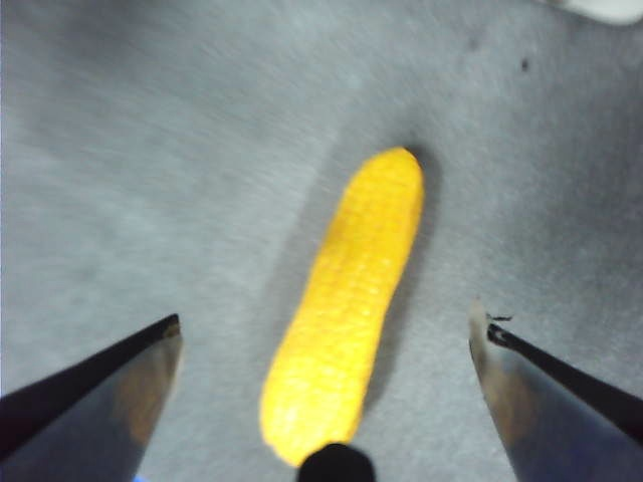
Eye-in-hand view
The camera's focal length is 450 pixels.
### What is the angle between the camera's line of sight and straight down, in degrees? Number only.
8

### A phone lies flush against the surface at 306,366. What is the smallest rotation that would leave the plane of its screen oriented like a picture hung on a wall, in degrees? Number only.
73

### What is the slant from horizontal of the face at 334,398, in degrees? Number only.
15

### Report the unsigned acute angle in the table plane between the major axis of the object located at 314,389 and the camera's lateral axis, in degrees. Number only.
73

